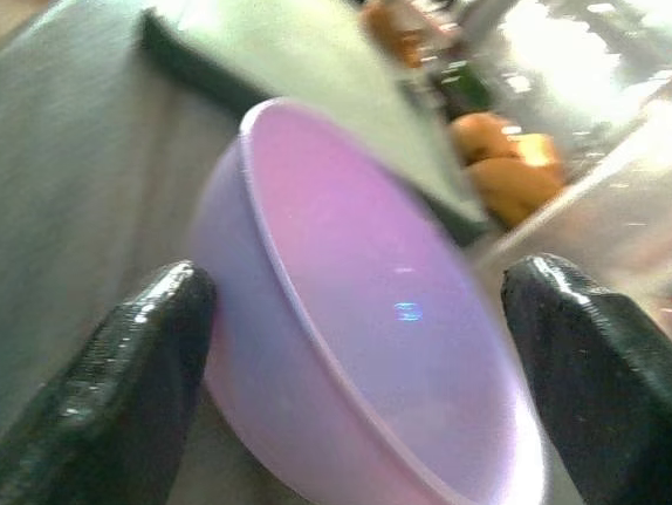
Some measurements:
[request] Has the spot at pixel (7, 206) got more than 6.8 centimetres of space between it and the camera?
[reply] Yes
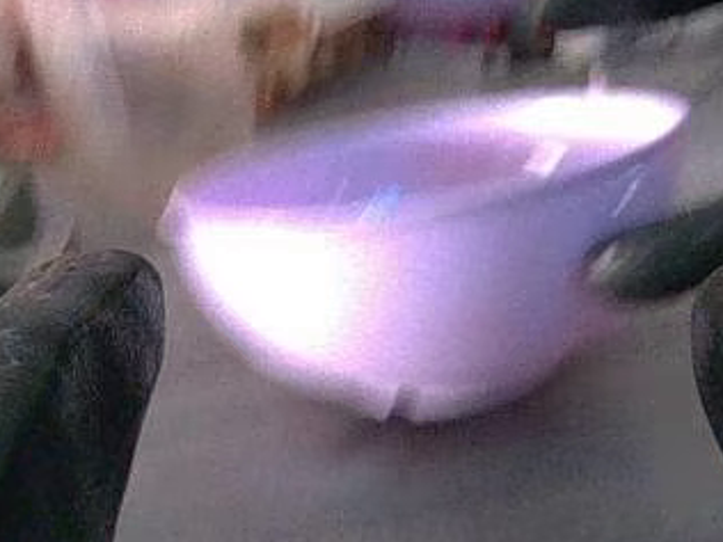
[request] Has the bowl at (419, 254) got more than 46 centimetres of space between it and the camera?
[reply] No
